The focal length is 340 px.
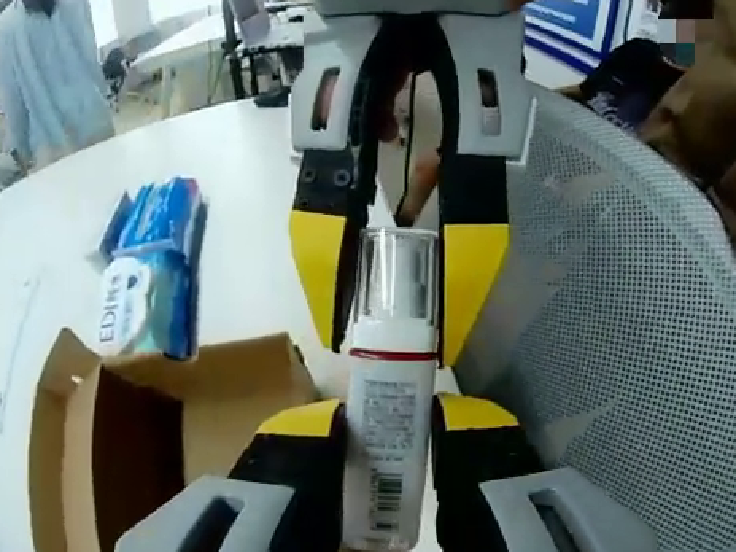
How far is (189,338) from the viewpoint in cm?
29.7

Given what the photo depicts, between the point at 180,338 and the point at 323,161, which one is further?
the point at 180,338

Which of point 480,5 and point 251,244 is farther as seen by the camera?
point 251,244

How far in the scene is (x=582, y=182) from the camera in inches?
7.79

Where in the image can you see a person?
(50,59)

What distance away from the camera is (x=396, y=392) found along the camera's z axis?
98mm

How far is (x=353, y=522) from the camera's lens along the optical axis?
88mm

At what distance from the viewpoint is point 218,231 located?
0.39 m

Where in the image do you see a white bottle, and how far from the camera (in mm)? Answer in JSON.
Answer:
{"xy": [387, 409], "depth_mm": 99}

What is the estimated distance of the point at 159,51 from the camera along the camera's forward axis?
1558mm

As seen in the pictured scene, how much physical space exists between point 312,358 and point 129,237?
24.5cm

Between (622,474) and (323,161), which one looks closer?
(323,161)

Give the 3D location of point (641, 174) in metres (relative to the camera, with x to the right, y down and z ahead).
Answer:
(0.169, -0.060, 0.151)

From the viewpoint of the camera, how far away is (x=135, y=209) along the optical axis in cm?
33.8

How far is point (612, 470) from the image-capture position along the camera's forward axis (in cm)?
14.5

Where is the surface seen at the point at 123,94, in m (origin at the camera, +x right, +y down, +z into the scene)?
(-2.995, -2.108, 2.831)

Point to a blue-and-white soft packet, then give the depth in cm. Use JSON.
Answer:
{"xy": [154, 274], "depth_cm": 26.7}

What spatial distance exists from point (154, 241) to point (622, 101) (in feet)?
3.51

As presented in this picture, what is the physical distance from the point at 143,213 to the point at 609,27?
1.67 meters

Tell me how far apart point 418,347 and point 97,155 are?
876 mm
